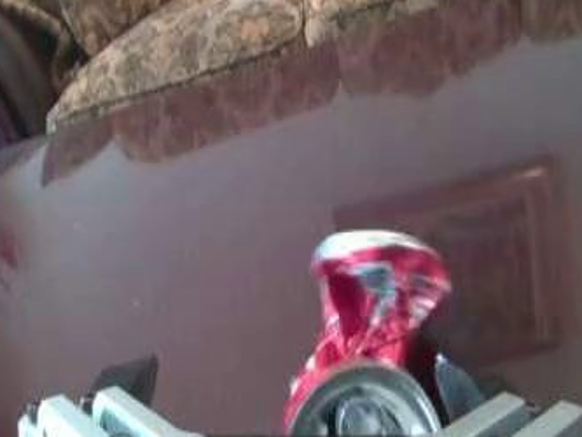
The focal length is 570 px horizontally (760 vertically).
Tell me if pixel (x=34, y=95) is farther away than pixel (x=495, y=240). Yes or no?
yes
Hey, which is nearer the camera, pixel (x=20, y=299) or pixel (x=124, y=32)?
pixel (x=20, y=299)
Less than 80 centimetres from the camera: is that where pixel (x=210, y=32) is? Yes or no?
no
